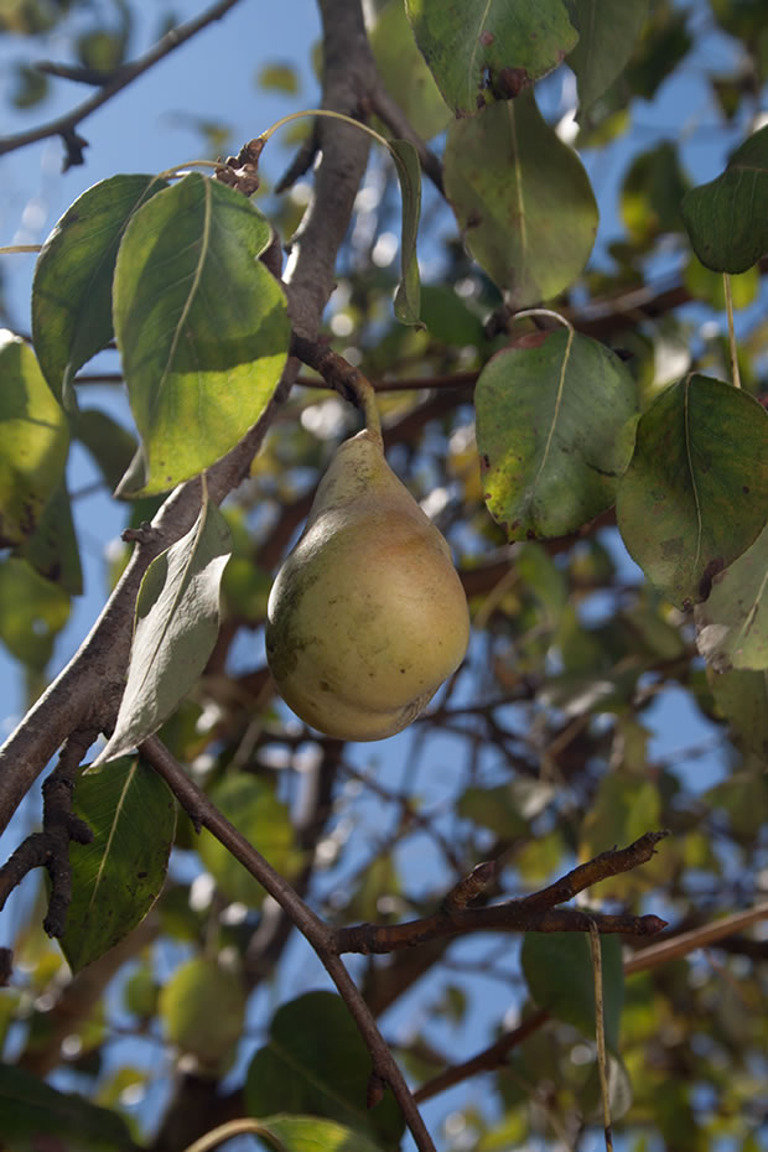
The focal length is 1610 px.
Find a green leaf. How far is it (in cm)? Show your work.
Location: (196, 325)
Endpoints: (186, 478), (201, 176)
Span in the image = sqrt((201 - 186)^2 + (478 - 176)^2) = 302 px
Physical span ≈ 8.2 cm
Distance from the camera = focal length * physical span / span in the image = 1610 * 8.2 / 302 = 43.7 cm
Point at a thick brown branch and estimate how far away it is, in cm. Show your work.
Location: (487, 923)
Endpoints: (336, 935), (663, 920)
Span in the image = sqrt((663 - 336)^2 + (935 - 920)^2) = 327 px
Physical span ≈ 9.1 cm
Distance from the camera = focal length * physical span / span in the image = 1610 * 9.1 / 327 = 44.8 cm
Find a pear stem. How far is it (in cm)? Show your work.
Location: (341, 378)
Endpoints: (295, 333), (382, 441)
Span in the image = sqrt((382 - 295)^2 + (441 - 333)^2) = 139 px
Physical span ≈ 4.5 cm
Distance from the camera = focal length * physical span / span in the image = 1610 * 4.5 / 139 = 52.1 cm
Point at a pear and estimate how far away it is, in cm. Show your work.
Location: (366, 603)
Endpoints: (358, 737), (373, 430)
Span in the image = sqrt((373 - 358)^2 + (737 - 430)^2) = 307 px
Physical span ≈ 8.9 cm
Distance from the camera = focal length * physical span / span in the image = 1610 * 8.9 / 307 = 46.7 cm
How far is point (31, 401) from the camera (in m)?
0.609
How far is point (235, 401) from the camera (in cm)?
43.5
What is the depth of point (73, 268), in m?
0.487
